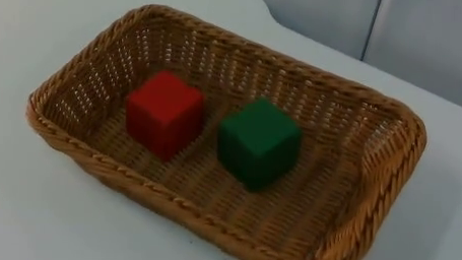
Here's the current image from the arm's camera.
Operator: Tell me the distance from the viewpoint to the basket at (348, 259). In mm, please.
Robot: 425 millimeters.
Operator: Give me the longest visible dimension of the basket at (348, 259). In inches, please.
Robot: 11.5 inches.
